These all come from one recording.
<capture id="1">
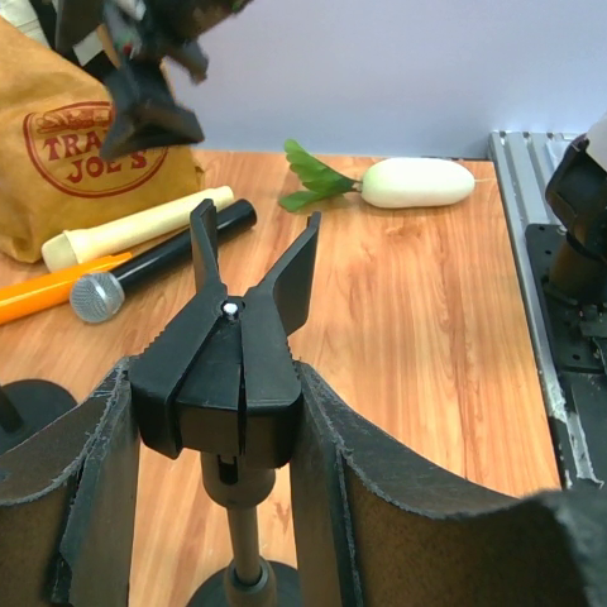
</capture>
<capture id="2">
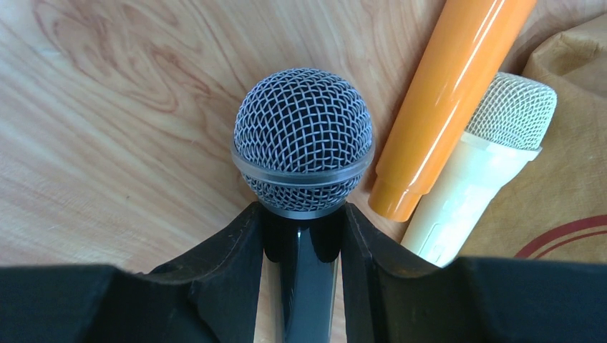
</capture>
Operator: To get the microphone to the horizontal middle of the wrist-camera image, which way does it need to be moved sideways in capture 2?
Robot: Left
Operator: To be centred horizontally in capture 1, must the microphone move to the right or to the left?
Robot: Right
